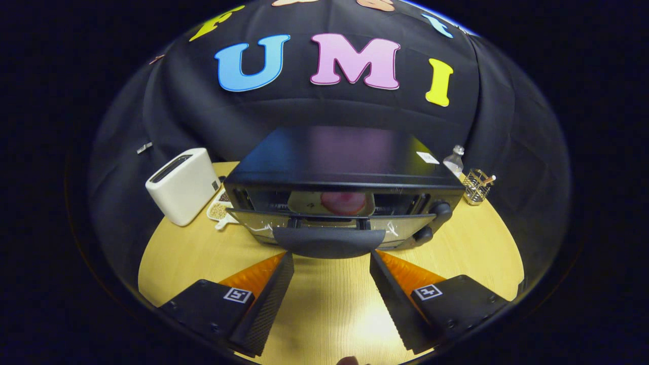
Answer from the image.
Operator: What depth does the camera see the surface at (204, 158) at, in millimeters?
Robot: 362 mm.
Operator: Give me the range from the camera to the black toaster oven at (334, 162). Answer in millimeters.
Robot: 215 mm.
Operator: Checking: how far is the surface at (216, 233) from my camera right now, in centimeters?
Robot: 31.0 cm.
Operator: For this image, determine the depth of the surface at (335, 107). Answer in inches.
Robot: 25.0 in.
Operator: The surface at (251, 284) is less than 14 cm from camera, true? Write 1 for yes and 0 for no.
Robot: 1
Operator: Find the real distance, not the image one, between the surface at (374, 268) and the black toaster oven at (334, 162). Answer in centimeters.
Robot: 15.2 cm.
